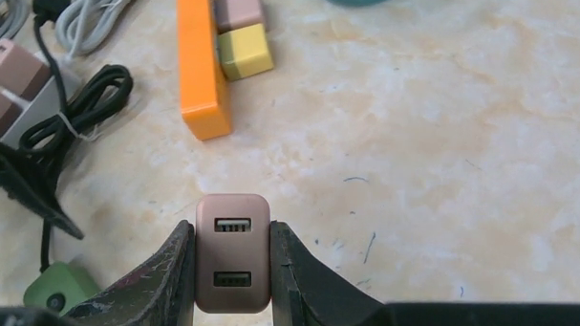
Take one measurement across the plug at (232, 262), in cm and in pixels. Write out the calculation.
Actual size: about 3.8 cm
Opposite edges: (232, 194), (232, 312)
Apparent size = 312 - 194 = 118 px
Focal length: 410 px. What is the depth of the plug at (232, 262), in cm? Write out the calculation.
Distance from the camera = focal length * actual size / apparent size = 410 * 3.8 / 118 = 13.2 cm
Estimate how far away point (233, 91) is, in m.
0.39
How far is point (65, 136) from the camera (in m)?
0.39
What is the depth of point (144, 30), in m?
0.46
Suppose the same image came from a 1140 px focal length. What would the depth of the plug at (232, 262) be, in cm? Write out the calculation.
Distance from the camera = focal length * actual size / apparent size = 1140 * 3.8 / 118 = 36.7 cm
